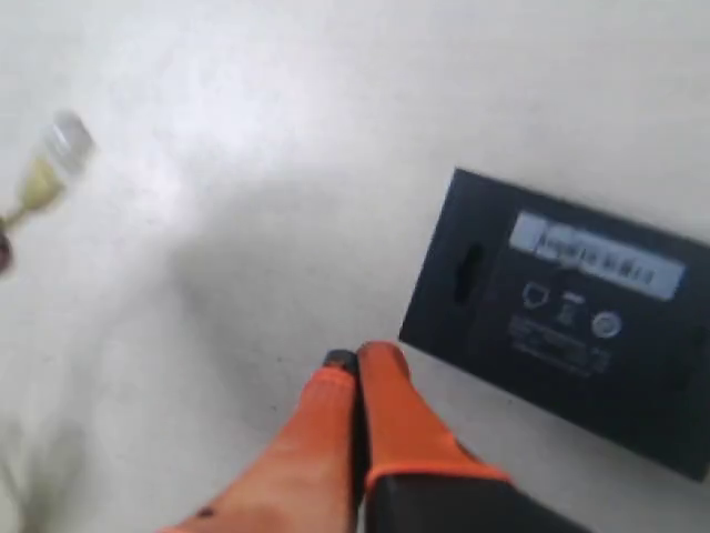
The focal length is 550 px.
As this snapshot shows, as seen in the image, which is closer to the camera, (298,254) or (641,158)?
(641,158)

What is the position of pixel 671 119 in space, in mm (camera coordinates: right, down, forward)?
(92, -36, 159)

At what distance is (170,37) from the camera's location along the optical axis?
0.785 ft

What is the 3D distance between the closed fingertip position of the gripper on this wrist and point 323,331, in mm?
87

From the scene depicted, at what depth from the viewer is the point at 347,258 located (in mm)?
203

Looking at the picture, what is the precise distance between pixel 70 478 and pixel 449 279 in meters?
0.214

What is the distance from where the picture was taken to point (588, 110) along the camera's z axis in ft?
0.553

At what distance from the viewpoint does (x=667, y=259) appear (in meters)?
0.139

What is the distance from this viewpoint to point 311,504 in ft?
0.211

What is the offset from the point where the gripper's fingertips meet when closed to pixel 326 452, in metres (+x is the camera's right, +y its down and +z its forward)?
(-0.005, -0.004, -0.043)

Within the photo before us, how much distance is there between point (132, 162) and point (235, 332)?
3.65 inches

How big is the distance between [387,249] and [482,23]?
0.082m

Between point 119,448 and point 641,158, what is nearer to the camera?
point 641,158

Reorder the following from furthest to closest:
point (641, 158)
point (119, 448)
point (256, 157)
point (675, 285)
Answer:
point (119, 448) > point (256, 157) > point (641, 158) > point (675, 285)

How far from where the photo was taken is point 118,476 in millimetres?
249

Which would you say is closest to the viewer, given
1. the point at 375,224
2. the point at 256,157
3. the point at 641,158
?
the point at 641,158

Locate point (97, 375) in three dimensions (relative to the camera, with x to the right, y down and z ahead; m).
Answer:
(-0.118, 0.061, 0.255)

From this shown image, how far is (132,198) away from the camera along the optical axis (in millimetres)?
248

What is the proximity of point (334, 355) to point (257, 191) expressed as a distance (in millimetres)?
120

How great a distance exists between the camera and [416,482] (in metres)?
0.069

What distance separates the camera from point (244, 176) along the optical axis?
22.3 cm

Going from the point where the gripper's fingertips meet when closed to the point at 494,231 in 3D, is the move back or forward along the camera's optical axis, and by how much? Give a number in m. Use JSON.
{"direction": "forward", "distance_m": 0.040}

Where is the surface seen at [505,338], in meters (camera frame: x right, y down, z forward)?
(0.043, 0.027, 0.156)

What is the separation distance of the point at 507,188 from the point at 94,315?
7.76 inches

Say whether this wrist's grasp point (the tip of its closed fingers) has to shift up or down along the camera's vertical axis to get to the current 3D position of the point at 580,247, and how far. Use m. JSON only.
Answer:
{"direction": "up", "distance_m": 0.033}

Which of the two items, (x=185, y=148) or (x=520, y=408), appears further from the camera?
(x=185, y=148)
